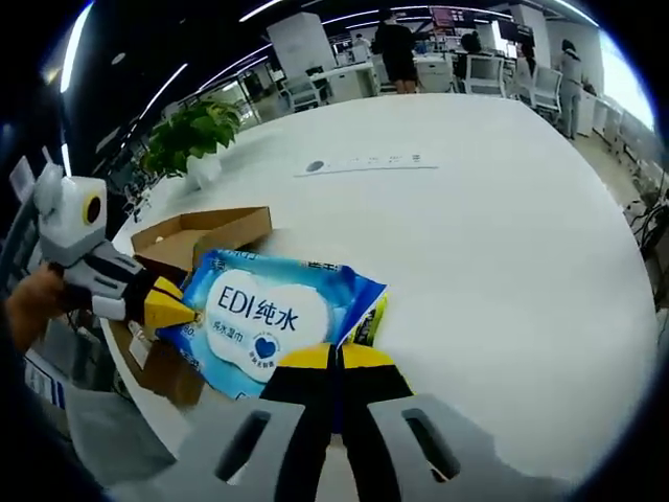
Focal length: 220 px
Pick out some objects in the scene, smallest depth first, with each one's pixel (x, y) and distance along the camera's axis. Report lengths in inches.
1. brown cardboard box: [171, 248]; 12.4 in
2. white power strip: [412, 161]; 14.5 in
3. green potted plant: [185, 144]; 19.7 in
4. white office chair: [434, 77]; 73.7 in
5. white office chair: [302, 94]; 103.9 in

